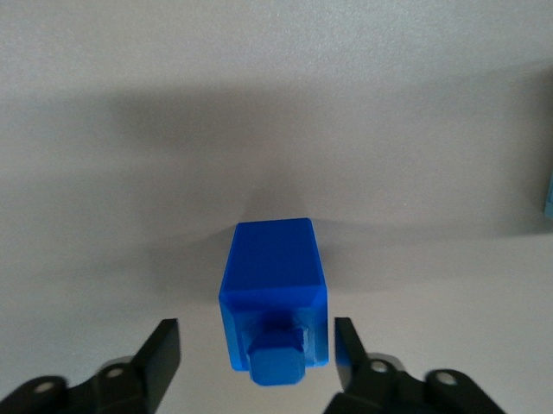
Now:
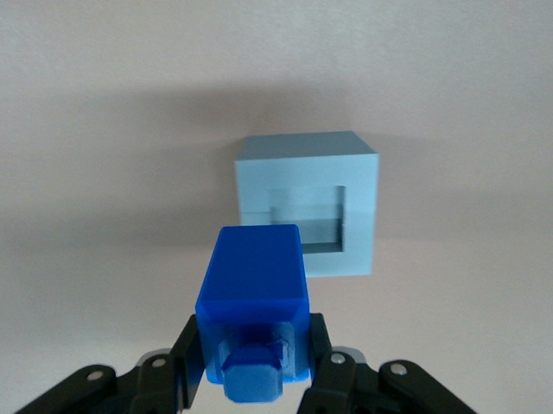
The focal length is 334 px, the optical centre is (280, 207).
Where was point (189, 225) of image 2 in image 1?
[440, 216]
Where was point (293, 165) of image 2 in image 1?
out of view
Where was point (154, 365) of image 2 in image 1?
on the gripper
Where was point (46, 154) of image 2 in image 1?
[232, 108]
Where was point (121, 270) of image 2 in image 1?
hidden
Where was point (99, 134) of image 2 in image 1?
[328, 68]
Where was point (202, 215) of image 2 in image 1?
[464, 198]
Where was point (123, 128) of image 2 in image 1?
[370, 56]
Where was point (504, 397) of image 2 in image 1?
out of view
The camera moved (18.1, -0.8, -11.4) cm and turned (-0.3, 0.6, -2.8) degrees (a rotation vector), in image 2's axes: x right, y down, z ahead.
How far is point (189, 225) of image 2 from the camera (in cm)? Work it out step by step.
Match in image 1: (440, 216)
Lens distortion: small
Corrected for the turn = (440, 216) rotated by (0.3, -0.6, 2.8) degrees = (435, 222)
Shift in x = 435 − 189 = 246 px
Pixels from centre = 435 − 280 = 155 px
Depth = (focal length × move right − pixels from centre × move ahead) / shift = (334 × 18.1 − 155 × (-11.4)) / 246 = (6045.4 − (-1767)) / 246 = 7812.4 / 246 = 31.8 cm
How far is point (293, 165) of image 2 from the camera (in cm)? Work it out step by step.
Match in image 1: out of view, so can't triangulate
Depth by eye ≈ 21.4 cm
